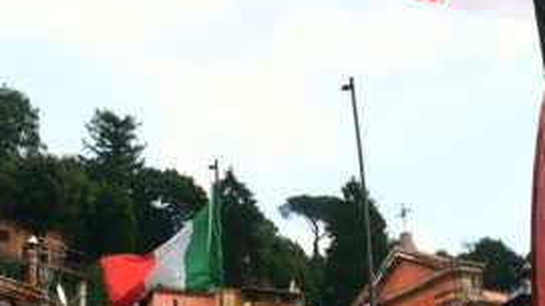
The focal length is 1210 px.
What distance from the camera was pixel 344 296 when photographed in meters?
78.5

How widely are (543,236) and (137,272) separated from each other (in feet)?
87.0

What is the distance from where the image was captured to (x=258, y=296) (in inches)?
2720

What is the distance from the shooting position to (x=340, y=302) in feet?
259

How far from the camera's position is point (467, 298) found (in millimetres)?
52923

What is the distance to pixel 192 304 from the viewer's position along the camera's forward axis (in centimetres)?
6928

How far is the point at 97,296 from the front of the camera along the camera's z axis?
242 feet

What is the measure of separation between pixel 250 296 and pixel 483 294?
18.0 metres

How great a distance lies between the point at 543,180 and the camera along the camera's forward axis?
6078mm

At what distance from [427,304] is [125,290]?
26.0 metres

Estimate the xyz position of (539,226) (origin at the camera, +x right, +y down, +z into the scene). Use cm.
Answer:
(133, 37, 601)

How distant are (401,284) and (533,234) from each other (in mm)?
53476

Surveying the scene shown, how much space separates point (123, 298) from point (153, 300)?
121ft

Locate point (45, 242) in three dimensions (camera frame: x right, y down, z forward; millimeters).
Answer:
(-14576, 5738, 78249)

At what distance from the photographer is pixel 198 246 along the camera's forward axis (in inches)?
1243

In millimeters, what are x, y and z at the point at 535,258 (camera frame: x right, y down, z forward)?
(1308, 524, 5982)

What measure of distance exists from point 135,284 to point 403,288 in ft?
92.9

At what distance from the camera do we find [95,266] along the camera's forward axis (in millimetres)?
79763
